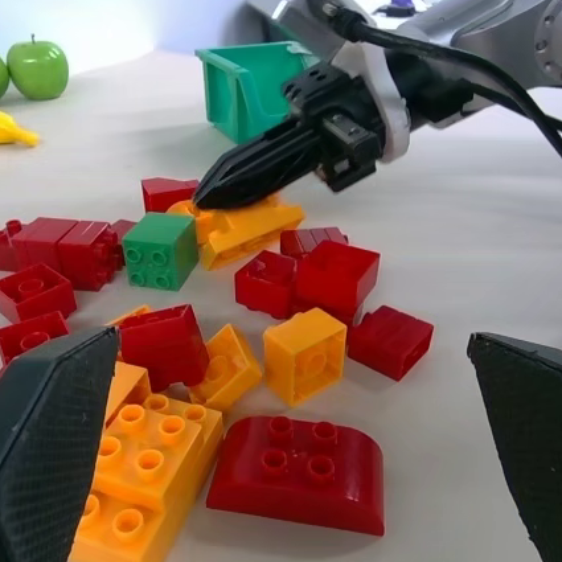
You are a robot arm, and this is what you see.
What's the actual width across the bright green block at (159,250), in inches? 1.8
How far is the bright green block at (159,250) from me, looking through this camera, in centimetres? 28.2
